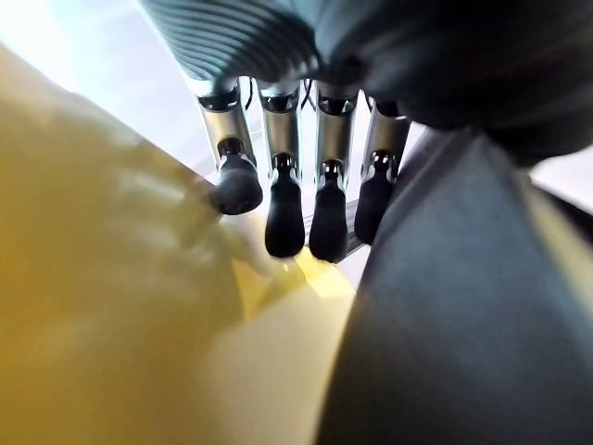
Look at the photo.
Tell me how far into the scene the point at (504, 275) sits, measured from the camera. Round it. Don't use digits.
two inches
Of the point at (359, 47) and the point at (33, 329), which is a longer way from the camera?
the point at (33, 329)
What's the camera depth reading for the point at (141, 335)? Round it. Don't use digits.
five inches
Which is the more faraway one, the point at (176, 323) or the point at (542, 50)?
the point at (176, 323)
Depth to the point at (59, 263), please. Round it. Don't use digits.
five inches
